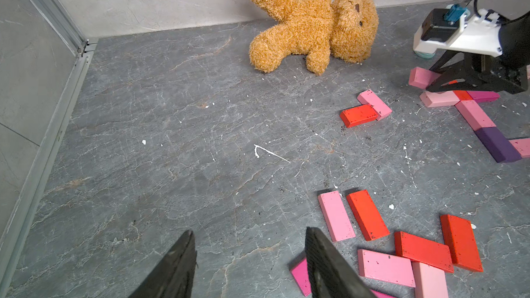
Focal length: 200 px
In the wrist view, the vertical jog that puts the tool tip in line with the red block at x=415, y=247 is 14.7 cm down.
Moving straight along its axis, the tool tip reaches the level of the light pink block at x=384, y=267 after 8.0 cm.
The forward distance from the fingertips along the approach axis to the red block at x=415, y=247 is 9.7 cm.
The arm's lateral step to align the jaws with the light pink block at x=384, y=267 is 16.3 cm right.
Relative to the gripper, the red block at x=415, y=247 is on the right.
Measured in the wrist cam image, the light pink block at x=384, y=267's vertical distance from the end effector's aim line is 15.8 cm down.
